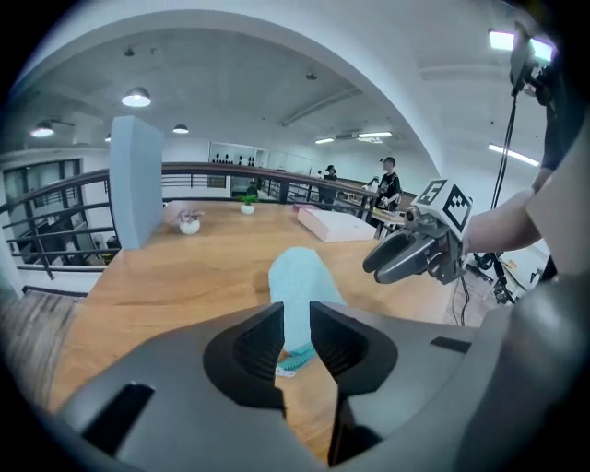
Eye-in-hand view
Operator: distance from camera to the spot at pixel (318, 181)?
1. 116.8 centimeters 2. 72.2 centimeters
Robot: 1
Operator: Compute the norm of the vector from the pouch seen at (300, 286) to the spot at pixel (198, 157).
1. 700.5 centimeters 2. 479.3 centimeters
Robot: 1
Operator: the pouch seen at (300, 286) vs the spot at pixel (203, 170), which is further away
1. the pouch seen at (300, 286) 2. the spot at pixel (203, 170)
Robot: 2
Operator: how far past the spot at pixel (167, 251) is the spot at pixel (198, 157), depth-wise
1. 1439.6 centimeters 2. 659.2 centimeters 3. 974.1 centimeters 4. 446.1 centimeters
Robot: 4
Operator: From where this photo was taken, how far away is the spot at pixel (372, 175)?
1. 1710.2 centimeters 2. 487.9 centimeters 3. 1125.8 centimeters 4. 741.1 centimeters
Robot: 2
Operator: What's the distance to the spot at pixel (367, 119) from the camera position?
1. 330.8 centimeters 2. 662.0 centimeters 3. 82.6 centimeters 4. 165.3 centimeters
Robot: 1
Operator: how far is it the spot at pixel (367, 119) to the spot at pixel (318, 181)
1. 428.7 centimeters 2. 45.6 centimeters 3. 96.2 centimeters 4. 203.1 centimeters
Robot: 1
